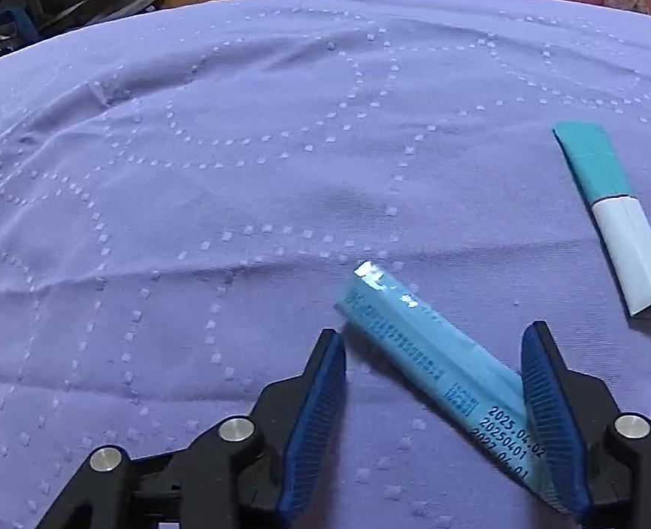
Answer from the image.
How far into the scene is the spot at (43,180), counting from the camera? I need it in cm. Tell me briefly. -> The spot at (43,180) sits 20.4cm from the camera.
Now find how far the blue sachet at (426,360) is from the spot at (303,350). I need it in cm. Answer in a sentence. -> Measured point to point, the spot at (303,350) and the blue sachet at (426,360) are 3.8cm apart.
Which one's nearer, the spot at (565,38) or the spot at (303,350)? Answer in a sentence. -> Between the spot at (565,38) and the spot at (303,350), the lens is nearest to the spot at (303,350).
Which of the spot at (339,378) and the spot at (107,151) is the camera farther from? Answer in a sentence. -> Of the two, the spot at (339,378) and the spot at (107,151), the farther is the spot at (107,151).
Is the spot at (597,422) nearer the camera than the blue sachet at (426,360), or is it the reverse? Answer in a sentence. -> In the comparison between the spot at (597,422) and the blue sachet at (426,360), the closer to the camera is the spot at (597,422).
